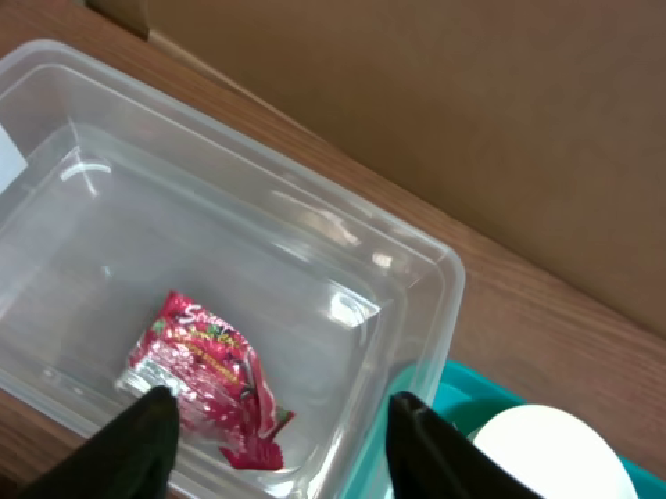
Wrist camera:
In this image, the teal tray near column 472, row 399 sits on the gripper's right.
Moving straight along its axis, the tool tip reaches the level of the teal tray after one hundred eighty-four millimetres.
